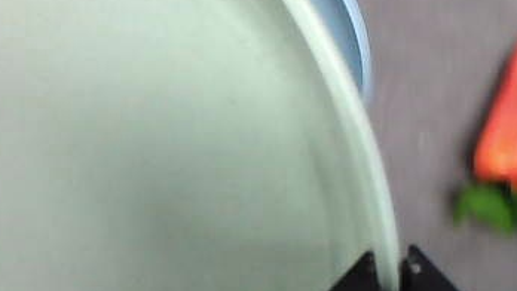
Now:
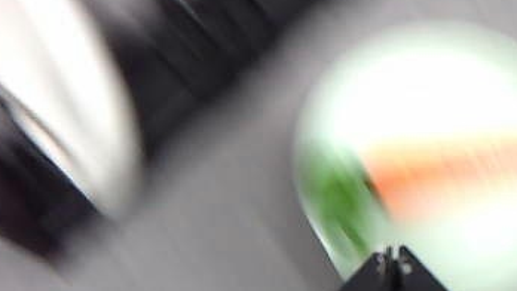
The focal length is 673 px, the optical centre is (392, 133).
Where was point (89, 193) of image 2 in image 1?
out of view
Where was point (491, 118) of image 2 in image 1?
out of view
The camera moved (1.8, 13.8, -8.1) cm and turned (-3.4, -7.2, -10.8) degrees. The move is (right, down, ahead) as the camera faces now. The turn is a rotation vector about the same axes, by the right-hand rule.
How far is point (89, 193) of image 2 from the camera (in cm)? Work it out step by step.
Same point in image 1: out of view, so can't triangulate
Depth by eye ≈ 49.7 cm
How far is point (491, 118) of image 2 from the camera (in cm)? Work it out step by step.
Same point in image 1: out of view, so can't triangulate
Depth by eye ≈ 50.8 cm
